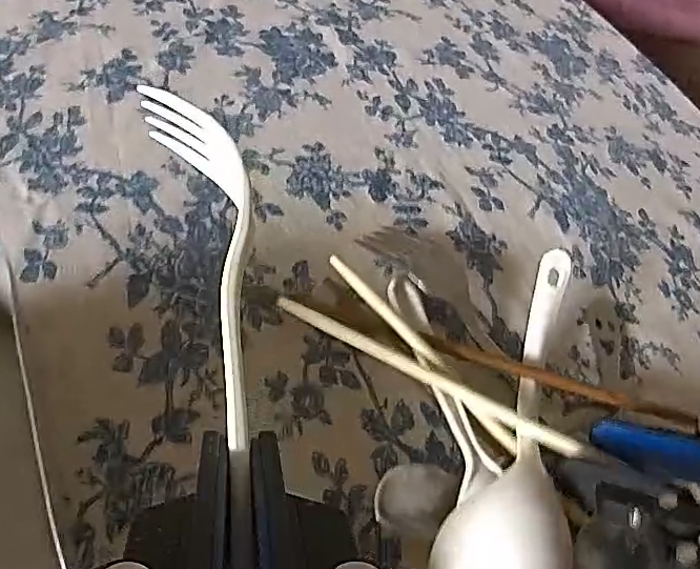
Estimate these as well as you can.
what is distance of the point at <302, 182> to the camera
about 0.318 m

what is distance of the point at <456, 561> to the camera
about 0.202 m

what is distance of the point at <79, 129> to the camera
about 0.310 m

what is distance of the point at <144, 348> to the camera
about 0.240 m

